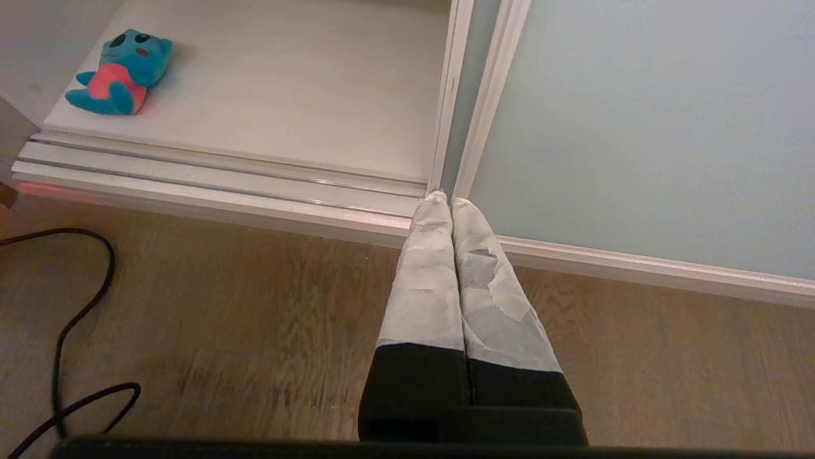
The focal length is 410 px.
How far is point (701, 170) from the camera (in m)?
0.452
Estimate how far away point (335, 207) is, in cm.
68.6
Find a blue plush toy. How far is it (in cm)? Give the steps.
Position in the image: (134, 61)
Edge pixels: (94, 112), (148, 34)
Span in pixels = √((148 - 94)² + (112 - 34)²) = 95 px
Physical span ≈ 16.2 cm
Depth = focal length · physical span / span in pixels = 410 · 16.2 / 95 = 69.9 cm
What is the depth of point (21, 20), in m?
0.658
